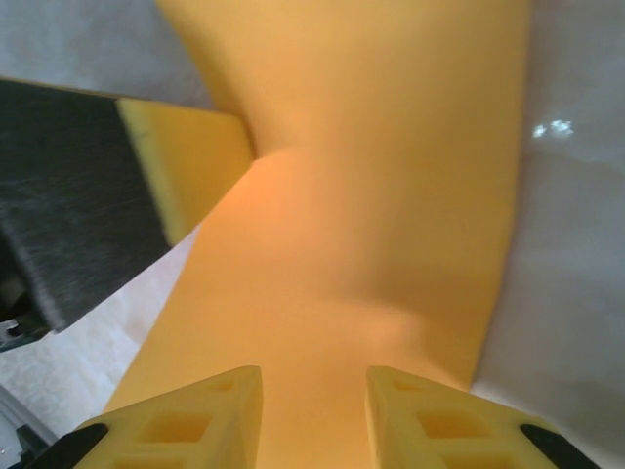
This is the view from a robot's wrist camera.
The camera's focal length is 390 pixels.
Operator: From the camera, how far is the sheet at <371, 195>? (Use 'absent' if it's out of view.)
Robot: 9.5 cm
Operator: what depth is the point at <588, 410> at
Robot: 7.8 cm
